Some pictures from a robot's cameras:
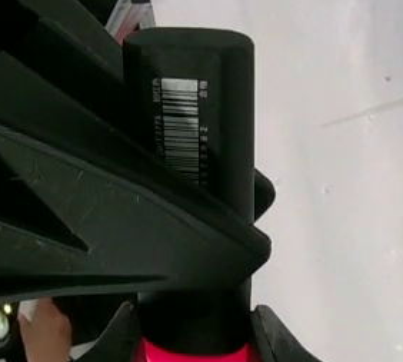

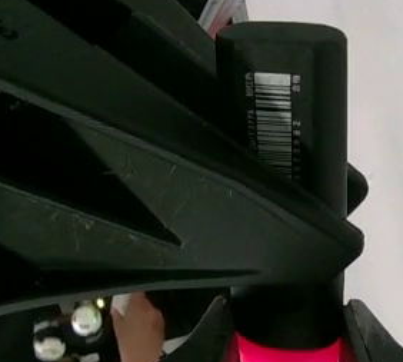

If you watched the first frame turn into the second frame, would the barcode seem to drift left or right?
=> Right
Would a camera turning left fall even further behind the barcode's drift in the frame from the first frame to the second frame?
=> Yes
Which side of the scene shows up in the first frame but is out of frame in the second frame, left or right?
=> Right
